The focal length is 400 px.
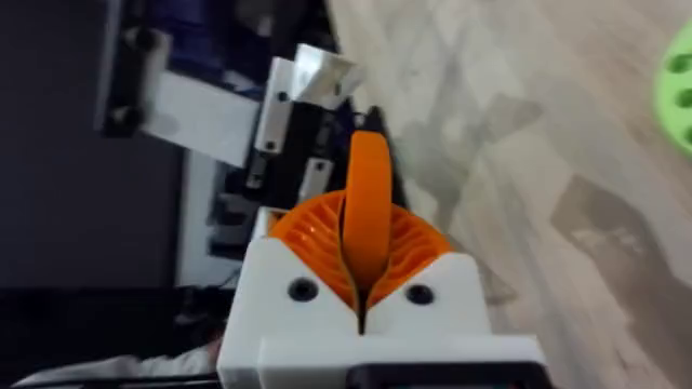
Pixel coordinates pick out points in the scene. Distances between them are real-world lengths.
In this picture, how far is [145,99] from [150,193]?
3.624 ft

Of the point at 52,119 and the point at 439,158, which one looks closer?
the point at 439,158

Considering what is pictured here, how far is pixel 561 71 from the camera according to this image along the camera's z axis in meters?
0.30

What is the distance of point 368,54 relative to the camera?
0.64 m

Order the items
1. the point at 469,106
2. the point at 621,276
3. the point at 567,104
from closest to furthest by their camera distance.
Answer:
the point at 621,276 → the point at 567,104 → the point at 469,106

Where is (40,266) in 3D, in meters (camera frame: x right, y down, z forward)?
(-0.859, 0.215, 1.094)

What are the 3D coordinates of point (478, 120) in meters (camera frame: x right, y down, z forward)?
(0.122, -0.066, 0.378)

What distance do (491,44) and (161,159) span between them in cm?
129.0

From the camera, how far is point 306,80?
0.29 metres

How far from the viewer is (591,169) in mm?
266

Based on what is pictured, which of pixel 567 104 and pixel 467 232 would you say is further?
pixel 467 232

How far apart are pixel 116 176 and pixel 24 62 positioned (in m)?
0.52

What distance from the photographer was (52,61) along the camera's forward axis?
4.530 ft

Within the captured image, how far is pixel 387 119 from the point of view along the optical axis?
0.56 meters

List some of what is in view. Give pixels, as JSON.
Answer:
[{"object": "thin wedge", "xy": [368, 205]}]

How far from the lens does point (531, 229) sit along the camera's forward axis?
1.004 feet

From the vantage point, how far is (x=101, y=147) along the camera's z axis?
4.317 ft

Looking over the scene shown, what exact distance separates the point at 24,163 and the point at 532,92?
1.44 meters
